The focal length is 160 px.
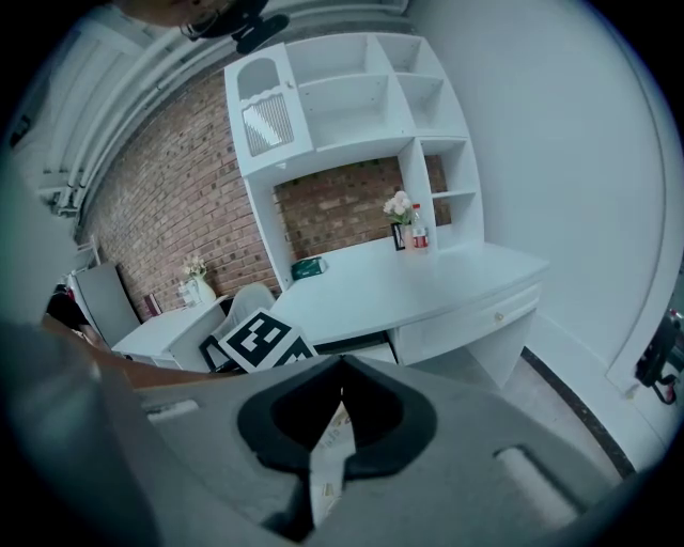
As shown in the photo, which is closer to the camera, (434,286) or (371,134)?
(434,286)

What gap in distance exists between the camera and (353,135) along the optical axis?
71.2cm

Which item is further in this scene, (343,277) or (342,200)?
(342,200)

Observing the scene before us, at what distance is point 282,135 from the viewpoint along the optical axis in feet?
1.626

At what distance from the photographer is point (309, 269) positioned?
0.813 metres

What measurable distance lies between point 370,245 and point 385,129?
658 millimetres

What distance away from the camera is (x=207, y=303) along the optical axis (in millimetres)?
903

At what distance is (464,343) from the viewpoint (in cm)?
38.0

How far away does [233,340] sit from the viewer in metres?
0.138

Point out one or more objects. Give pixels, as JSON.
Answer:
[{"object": "white slip", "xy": [331, 454]}]

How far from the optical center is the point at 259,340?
0.464ft

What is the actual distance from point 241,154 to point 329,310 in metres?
0.698

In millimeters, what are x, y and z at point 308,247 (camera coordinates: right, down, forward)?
(-208, -145, 962)

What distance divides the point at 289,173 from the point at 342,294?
0.618 m

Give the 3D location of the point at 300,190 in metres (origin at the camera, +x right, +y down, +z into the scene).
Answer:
(-0.240, -0.464, 0.854)

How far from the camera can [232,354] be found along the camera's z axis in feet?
0.414

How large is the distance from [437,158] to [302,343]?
3.888ft

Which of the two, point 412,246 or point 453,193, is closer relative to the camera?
point 453,193
